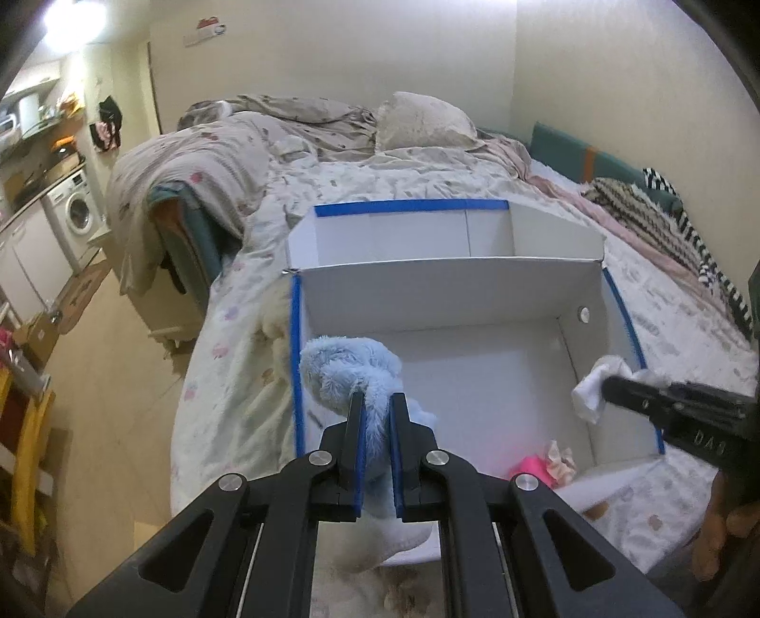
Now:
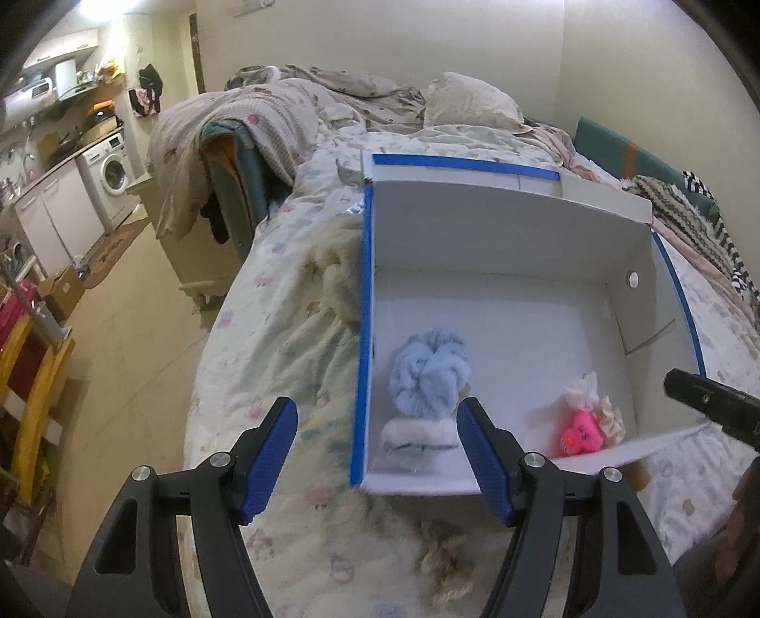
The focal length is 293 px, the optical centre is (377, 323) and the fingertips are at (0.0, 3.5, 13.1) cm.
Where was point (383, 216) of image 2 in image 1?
[315, 297]
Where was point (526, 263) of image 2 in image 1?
[466, 317]
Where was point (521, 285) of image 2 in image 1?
[464, 337]
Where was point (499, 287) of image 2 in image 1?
[442, 343]
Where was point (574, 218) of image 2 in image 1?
[515, 271]
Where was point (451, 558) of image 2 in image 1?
[410, 596]
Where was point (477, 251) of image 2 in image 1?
[413, 315]
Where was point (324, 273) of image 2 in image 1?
[273, 344]
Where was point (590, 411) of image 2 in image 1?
[537, 457]
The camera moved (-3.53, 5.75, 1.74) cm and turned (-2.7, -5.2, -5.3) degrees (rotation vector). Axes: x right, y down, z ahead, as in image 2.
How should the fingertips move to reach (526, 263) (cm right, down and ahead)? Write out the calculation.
In image 1: (466, 317)
Lens distortion: too large to triangulate
Depth by eye ≈ 30.4 cm
Right of the camera ≈ 17.3 cm
Down from the camera ≈ -7.0 cm
From the fingertips = (right, down, depth) - fingertips = (17.3, -7.0, 30.4) - (0.0, 3.5, 13.1) = (17.3, -10.5, 17.3) cm
Would closing now pinch that exact spot? no
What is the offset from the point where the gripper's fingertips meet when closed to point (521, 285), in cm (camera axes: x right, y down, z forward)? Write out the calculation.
In image 1: (464, 337)
Lens distortion: too large to triangulate
Depth by eye ≈ 32.0 cm
Right of the camera ≈ 17.3 cm
Down from the camera ≈ -4.5 cm
From the fingertips = (right, down, depth) - fingertips = (17.3, -4.5, 32.0) - (0.0, 3.5, 13.1) = (17.3, -8.0, 18.9) cm
Would closing now pinch that exact spot? no
